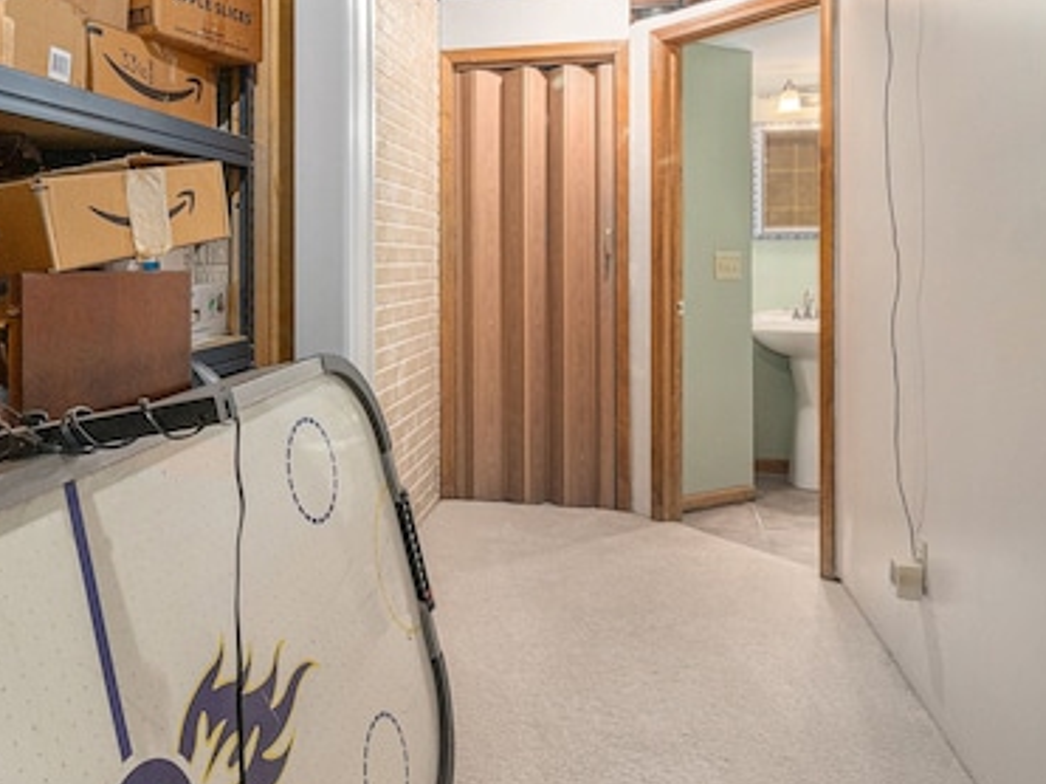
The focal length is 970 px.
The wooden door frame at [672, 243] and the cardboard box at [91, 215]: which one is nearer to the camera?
cardboard box
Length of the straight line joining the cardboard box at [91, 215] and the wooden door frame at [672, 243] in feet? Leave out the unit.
8.5
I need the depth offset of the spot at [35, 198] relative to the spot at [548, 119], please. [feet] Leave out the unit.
-7.9
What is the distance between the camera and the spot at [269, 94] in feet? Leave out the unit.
7.4
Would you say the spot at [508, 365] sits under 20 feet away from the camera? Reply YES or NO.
YES
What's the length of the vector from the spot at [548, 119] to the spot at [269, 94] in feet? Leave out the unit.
6.5
